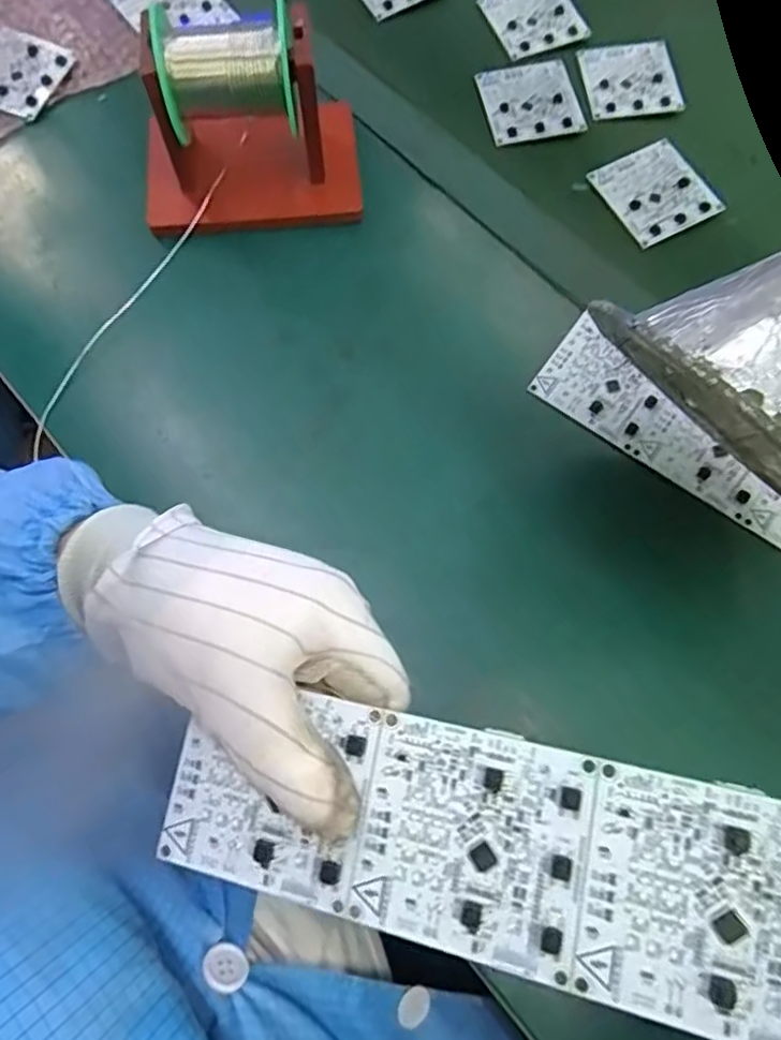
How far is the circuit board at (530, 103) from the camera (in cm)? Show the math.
Edge pixels: (484, 112), (575, 94)
Physical size ~ 6.9 cm
Apparent size = sqrt((575 - 484)**2 + (112 - 94)**2) = 93 px
Focal length ~ 640 px
Depth = focal length * physical size / apparent size = 640 * 6.9 / 93 = 47.5 cm
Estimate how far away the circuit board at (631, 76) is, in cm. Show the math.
Edge pixels: (583, 86), (676, 75)
Physical size ~ 7.2 cm
Apparent size = sqrt((676 - 583)**2 + (86 - 75)**2) = 94 px
Depth = focal length * physical size / apparent size = 640 * 7.2 / 94 = 49.0 cm
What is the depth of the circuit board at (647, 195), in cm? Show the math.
Edge pixels: (586, 176), (725, 209)
Physical size ~ 10.0 cm
Apparent size = sqrt((725 - 586)**2 + (209 - 176)**2) = 143 px
Depth = focal length * physical size / apparent size = 640 * 10.0 / 143 = 44.8 cm
